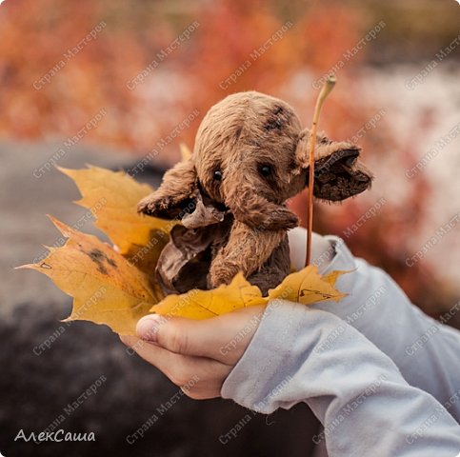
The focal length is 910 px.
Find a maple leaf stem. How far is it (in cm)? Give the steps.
Location: (310, 162)
Opposite edges: (305, 263), (330, 74)
Size in the image = √((330 - 305)² + (263 - 74)²) = 191 px
True size ≈ 11.4 cm
Distance = focal length · true size / size in the image = 910 · 11.4 / 191 = 54.3 cm
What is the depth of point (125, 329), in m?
0.589
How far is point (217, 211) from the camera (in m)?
0.584
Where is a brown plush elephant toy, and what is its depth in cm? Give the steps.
Location: (245, 194)
Opposite edges: (161, 282), (306, 129)
Size in the image = √((306 - 161)² + (282 - 129)²) = 211 px
True size ≈ 13.4 cm
Distance = focal length · true size / size in the image = 910 · 13.4 / 211 = 57.8 cm
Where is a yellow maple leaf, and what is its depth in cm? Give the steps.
Location: (134, 272)
Opposite edges: (51, 249), (343, 295)
Size in the image = √((343 - 51)² + (295 - 249)²) = 296 px
True size ≈ 19.3 cm
Distance = focal length · true size / size in the image = 910 · 19.3 / 296 = 59.3 cm
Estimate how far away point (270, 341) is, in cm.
57.0
